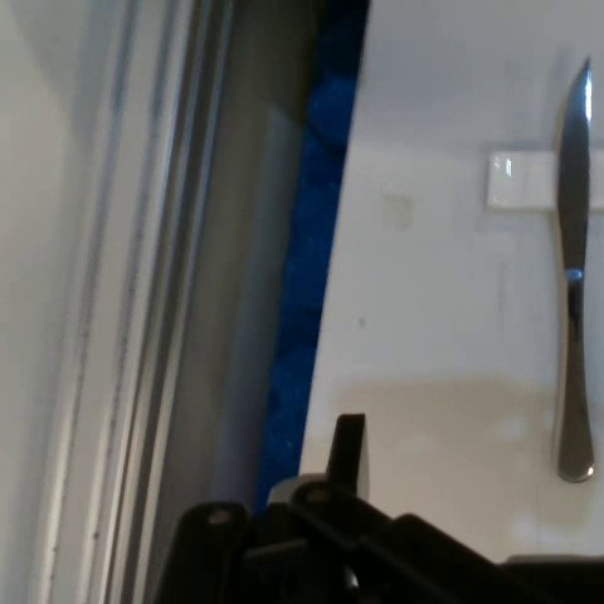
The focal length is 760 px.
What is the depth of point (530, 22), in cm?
43.5
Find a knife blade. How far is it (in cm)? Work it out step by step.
Location: (573, 428)
Opposite edges: (572, 86), (574, 481)
Size in pixels = sqrt((574 - 572)^2 + (481 - 86)^2) = 395 px
Actual size ≈ 21.8 cm
Distance from the camera = focal length * actual size / size in pixels = 760 * 21.8 / 395 = 41.9 cm
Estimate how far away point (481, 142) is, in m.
0.44
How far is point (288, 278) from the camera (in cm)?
71.9
